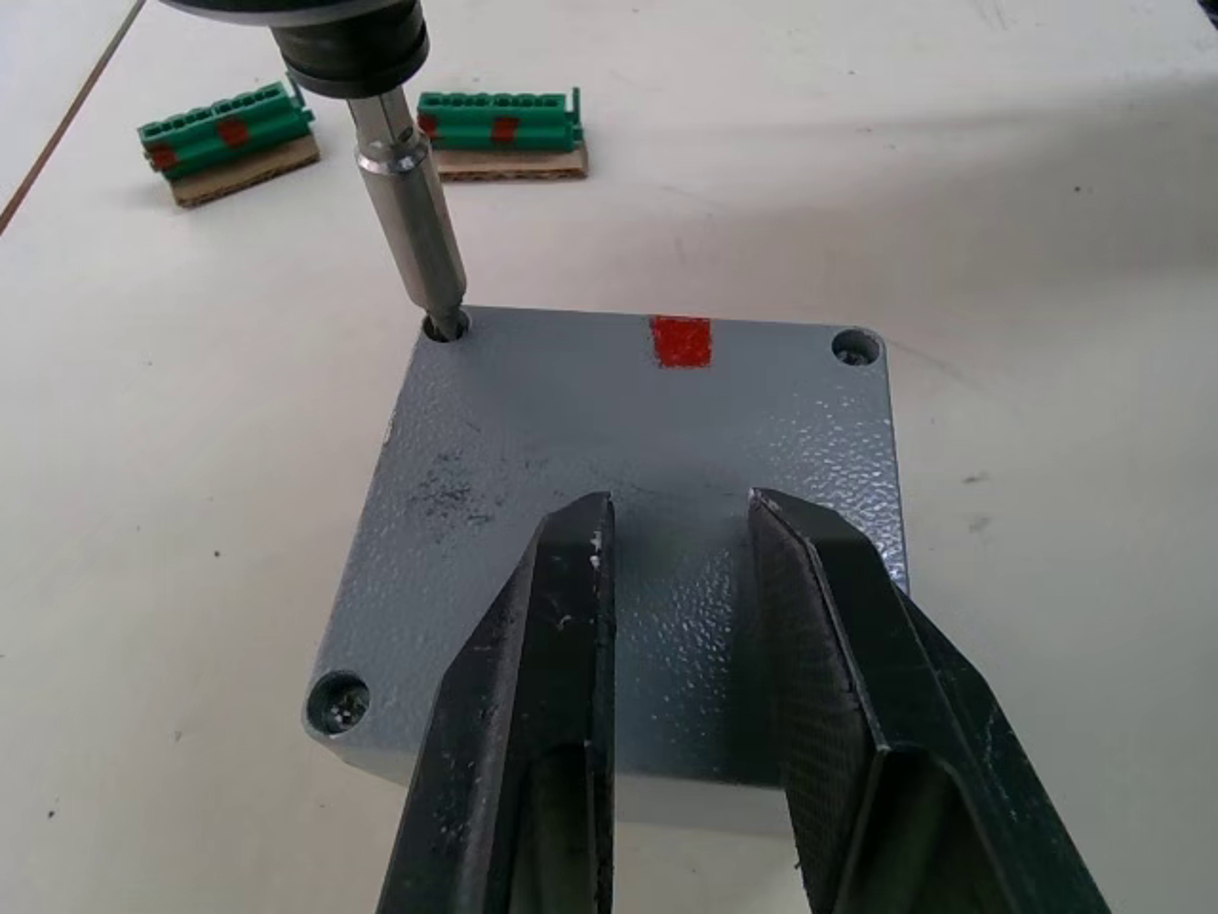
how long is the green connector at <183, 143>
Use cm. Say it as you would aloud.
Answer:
five centimetres
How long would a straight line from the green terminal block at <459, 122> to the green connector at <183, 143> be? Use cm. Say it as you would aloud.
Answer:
eight centimetres
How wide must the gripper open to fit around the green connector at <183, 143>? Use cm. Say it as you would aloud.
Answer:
two centimetres
